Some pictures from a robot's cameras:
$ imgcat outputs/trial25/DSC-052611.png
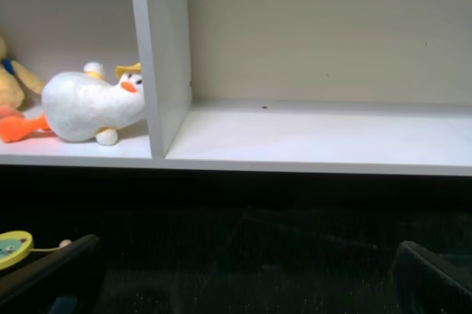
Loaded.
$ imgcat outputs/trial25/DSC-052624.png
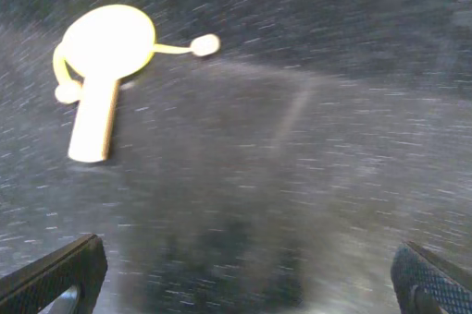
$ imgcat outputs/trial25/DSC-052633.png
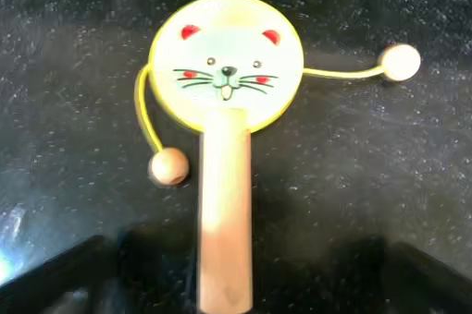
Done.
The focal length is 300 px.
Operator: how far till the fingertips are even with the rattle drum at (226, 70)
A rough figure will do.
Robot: around 18 mm
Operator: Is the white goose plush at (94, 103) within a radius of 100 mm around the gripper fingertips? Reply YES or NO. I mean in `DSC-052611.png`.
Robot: NO
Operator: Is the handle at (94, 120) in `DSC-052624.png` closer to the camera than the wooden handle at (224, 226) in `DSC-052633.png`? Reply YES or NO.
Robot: NO
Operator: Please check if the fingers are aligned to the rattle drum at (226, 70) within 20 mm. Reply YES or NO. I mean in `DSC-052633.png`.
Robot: NO
